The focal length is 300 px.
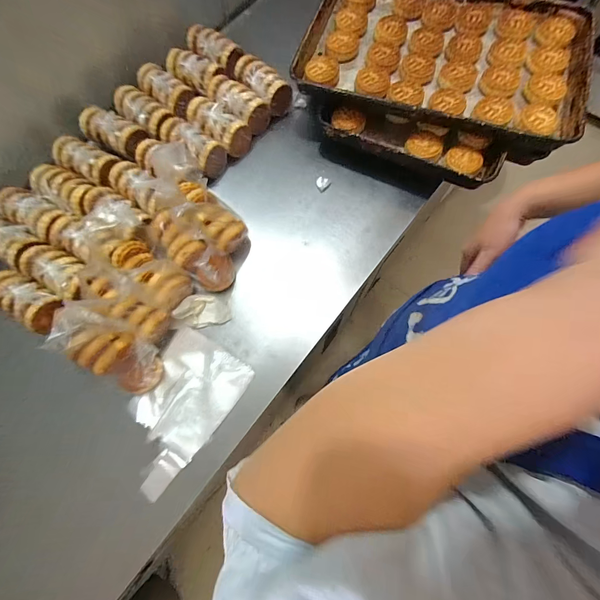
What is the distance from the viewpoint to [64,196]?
65.2 cm

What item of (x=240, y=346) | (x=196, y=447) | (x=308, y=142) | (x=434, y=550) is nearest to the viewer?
(x=434, y=550)

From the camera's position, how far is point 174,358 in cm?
59.6

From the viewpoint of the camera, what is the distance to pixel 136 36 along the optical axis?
35.37 inches

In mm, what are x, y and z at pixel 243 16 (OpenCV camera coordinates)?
(-175, -889, 941)

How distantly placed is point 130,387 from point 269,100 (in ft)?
2.293

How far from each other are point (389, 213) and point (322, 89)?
30.3 centimetres

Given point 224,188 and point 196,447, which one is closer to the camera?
point 196,447

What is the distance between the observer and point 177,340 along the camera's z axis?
60.0 centimetres

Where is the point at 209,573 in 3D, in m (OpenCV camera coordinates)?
(-0.363, 1.102, 1.209)

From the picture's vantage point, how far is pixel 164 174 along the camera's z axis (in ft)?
1.801

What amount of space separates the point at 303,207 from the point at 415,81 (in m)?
0.363

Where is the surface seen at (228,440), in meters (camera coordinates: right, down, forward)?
(-0.263, 0.515, 1.100)

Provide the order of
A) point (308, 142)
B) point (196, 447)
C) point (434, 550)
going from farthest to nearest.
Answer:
point (308, 142) > point (196, 447) > point (434, 550)

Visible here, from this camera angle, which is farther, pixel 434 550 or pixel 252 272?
pixel 252 272

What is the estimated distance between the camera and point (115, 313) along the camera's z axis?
0.514 m

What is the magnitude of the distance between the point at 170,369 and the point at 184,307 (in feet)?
0.406

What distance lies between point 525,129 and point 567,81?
17.9cm

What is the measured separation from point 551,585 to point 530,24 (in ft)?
3.393

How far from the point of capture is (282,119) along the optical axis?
0.783m

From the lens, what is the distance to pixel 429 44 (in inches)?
26.95

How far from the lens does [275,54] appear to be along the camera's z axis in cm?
106.9
